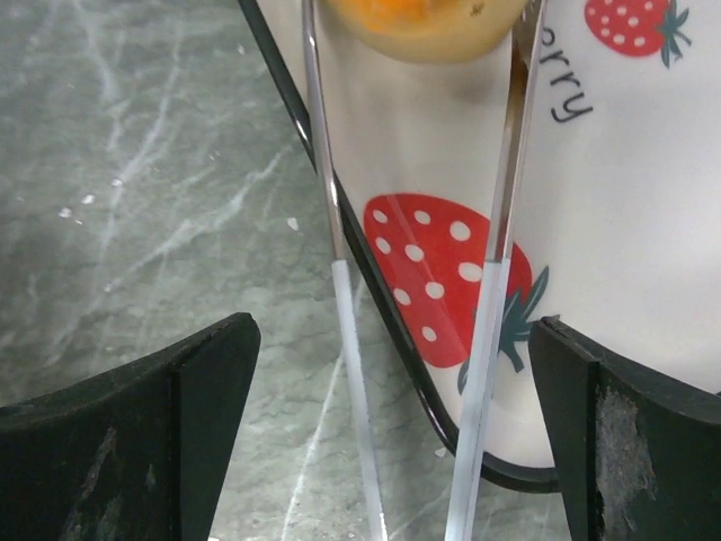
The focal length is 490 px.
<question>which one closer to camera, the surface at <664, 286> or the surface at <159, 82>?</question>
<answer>The surface at <664, 286>.</answer>
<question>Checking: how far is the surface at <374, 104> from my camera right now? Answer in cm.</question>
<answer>19.6 centimeters.</answer>
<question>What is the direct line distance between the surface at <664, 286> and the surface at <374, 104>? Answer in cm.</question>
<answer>13.6 centimeters.</answer>
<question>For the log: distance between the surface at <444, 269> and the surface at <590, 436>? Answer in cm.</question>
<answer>10.2 centimeters.</answer>
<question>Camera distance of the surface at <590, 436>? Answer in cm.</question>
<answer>9.5 centimeters.</answer>
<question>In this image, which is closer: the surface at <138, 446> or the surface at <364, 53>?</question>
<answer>The surface at <138, 446>.</answer>
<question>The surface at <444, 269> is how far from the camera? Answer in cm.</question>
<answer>19.0 centimeters.</answer>
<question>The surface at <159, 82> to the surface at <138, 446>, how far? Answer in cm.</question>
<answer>16.5 centimeters.</answer>
